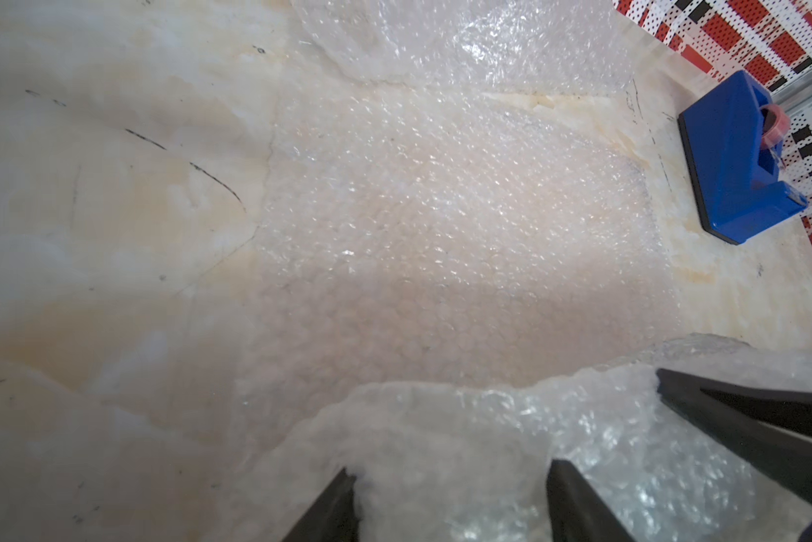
To line up with the gripper, should the blue tape dispenser seen at (729, 164) travel right or left across the picture? -> left
Which vertical image direction should the gripper follow to keep its distance from the blue tape dispenser seen at (729, 164)? -> down
